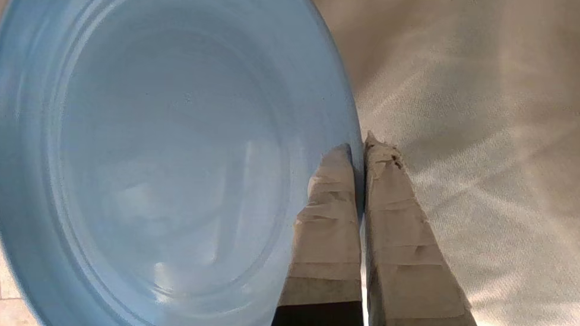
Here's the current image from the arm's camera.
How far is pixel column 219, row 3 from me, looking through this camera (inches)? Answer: 6.2
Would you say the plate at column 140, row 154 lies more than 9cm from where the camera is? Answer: yes
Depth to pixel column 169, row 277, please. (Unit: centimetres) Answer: 19.5
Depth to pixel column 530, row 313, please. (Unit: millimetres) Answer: 130
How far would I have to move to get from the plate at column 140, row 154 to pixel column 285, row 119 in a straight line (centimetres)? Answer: 8.1
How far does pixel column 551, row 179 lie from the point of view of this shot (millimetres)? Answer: 125
